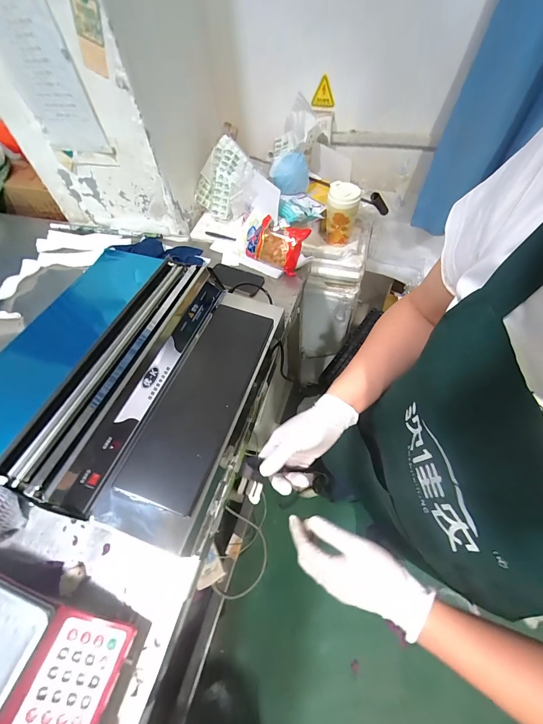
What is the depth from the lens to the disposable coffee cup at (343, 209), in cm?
82.2
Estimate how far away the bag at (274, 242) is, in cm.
82.2
